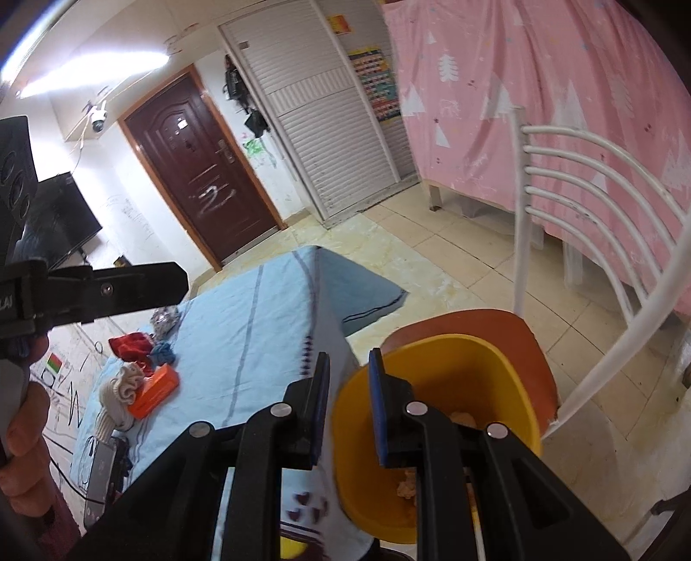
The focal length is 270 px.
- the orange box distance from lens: 25 centimeters
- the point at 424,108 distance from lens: 119 centimeters
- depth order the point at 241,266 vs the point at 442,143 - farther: the point at 241,266
